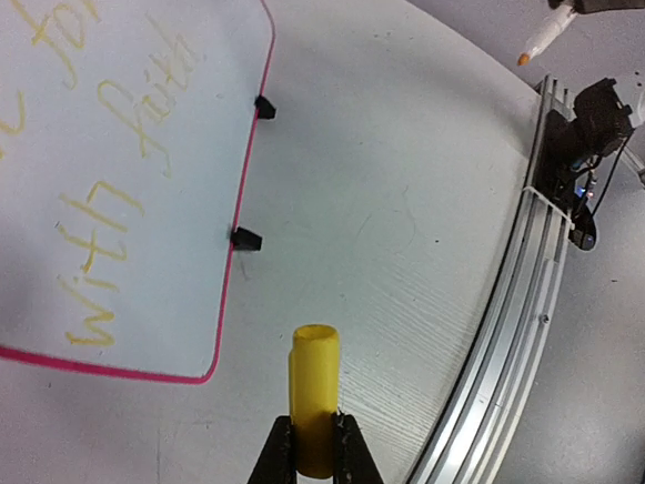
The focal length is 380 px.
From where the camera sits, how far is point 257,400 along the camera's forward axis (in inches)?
12.20

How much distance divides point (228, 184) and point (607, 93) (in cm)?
48.9

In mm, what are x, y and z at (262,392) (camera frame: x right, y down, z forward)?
(-53, 133, 313)

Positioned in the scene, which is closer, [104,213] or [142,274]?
[104,213]

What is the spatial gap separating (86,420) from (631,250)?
2.602 feet

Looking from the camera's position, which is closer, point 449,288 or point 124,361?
point 124,361

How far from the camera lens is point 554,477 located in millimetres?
335

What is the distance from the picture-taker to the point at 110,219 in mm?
188

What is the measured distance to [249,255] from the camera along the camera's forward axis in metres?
0.353

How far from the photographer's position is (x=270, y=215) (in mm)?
372

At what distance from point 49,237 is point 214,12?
0.249m

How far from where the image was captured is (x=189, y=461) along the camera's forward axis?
27.6 cm

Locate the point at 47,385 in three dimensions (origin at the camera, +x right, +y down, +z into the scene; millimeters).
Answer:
(-248, 131, 262)

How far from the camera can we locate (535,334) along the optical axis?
389mm

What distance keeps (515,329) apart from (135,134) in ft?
1.364

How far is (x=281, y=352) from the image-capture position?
1.086 feet

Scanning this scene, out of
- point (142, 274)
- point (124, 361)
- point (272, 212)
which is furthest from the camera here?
point (272, 212)
